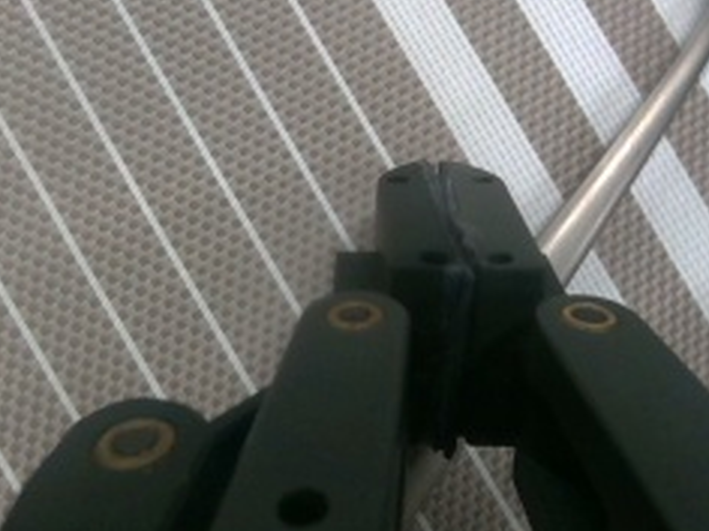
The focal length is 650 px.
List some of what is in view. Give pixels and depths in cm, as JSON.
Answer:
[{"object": "spoon", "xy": [659, 103], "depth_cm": 11.2}]

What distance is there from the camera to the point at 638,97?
0.112 metres

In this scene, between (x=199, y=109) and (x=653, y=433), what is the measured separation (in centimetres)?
8.2

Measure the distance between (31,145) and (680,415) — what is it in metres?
0.098

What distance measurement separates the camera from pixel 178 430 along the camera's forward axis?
0.063 meters

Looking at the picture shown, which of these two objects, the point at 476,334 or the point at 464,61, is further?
the point at 464,61

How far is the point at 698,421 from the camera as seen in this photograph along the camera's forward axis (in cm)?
5.8

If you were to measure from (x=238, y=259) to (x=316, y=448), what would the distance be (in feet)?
0.175

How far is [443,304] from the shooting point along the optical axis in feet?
0.258

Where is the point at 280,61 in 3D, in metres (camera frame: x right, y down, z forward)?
(-0.012, -0.033, 0.109)

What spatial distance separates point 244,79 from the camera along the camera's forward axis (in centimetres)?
10.8

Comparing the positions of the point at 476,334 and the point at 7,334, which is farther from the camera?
the point at 7,334

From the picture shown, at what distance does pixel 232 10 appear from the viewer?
0.358ft

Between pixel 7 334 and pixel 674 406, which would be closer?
pixel 674 406

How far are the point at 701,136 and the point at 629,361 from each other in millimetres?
65

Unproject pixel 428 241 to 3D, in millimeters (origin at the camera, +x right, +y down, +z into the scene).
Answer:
(9, -3, 82)

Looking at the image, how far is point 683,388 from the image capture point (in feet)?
0.203

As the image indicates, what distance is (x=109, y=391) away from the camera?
0.101 metres
